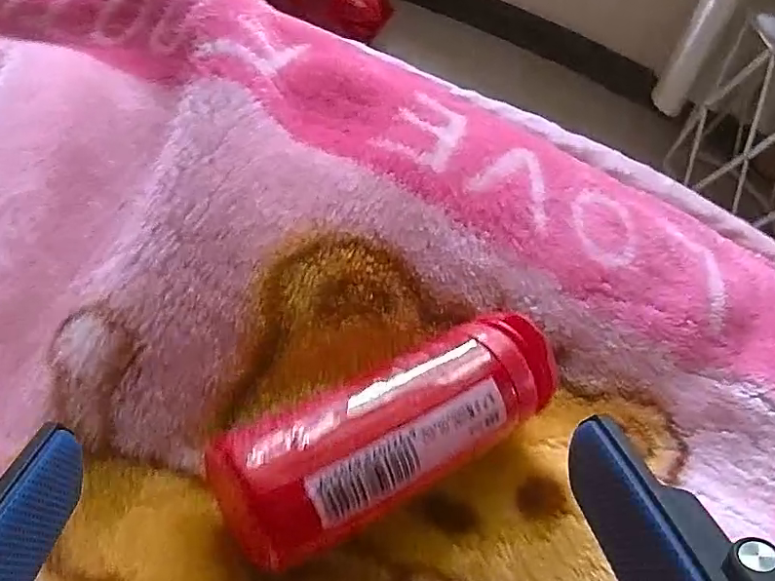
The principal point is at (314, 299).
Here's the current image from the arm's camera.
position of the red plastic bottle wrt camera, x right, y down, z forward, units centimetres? (1.4, 3.9, 13.1)
